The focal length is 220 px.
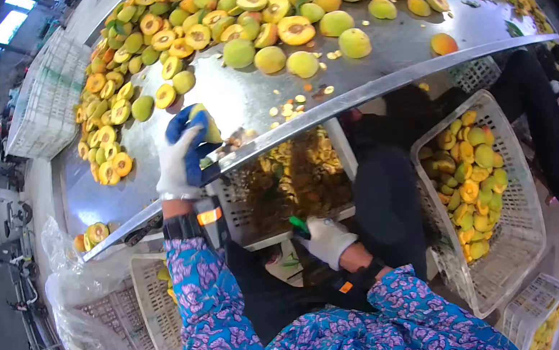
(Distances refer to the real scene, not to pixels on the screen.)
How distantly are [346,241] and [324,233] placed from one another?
0.041m

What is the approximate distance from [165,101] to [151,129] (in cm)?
8.4

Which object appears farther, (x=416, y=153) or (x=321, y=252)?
(x=416, y=153)

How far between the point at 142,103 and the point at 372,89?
497mm

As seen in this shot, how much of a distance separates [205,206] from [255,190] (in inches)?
17.68

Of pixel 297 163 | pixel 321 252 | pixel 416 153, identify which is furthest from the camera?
pixel 297 163

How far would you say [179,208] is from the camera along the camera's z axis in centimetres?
27.7

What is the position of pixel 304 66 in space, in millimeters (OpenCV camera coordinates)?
(44, -190, 355)

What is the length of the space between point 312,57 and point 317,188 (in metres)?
0.389

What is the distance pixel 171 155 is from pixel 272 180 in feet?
1.493

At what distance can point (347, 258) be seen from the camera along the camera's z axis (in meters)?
0.325

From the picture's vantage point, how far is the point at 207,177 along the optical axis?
1.141 ft

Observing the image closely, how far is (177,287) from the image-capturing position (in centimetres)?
24.6

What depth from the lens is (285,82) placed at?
1.230ft

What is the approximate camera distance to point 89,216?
0.527 m

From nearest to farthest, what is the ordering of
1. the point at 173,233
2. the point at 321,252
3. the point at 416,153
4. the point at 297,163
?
the point at 173,233 → the point at 321,252 → the point at 416,153 → the point at 297,163

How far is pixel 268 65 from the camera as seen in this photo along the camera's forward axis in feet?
1.210

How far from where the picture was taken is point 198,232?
279mm

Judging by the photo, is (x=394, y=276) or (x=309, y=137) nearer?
(x=394, y=276)

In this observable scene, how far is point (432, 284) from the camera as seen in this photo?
0.756 metres

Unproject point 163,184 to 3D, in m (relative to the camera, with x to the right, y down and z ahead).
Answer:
(-0.162, 0.011, 0.280)

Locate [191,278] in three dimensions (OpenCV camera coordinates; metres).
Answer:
(-0.115, 0.133, 0.249)
